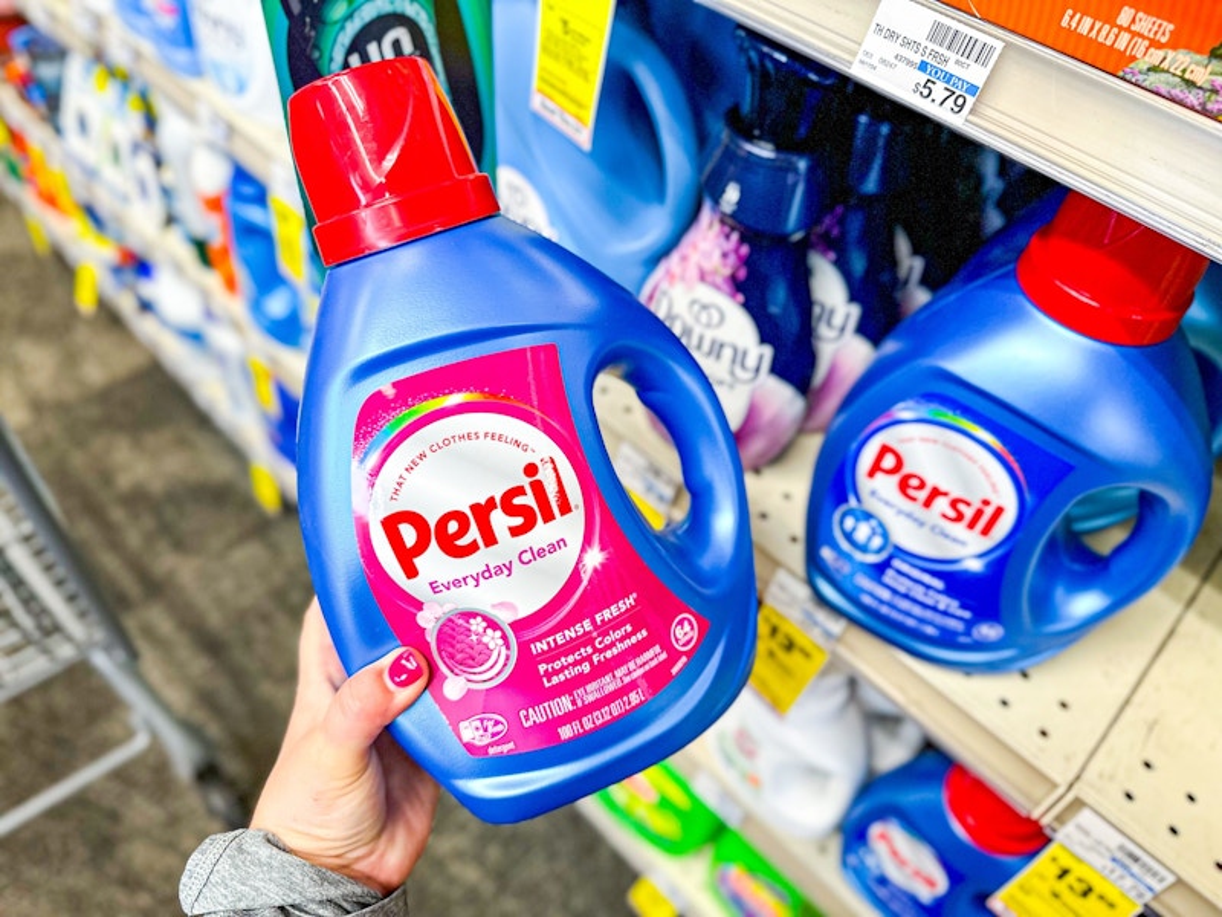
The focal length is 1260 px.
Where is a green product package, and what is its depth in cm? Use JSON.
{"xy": [662, 809], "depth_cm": 99.2}
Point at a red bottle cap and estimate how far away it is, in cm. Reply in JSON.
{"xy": [382, 159], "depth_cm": 50.6}
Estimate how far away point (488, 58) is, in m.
0.681
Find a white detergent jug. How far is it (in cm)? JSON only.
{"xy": [796, 755], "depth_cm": 79.9}
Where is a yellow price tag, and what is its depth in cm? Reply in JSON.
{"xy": [784, 659], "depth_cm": 71.2}
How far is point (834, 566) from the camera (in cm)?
62.8
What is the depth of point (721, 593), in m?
0.572
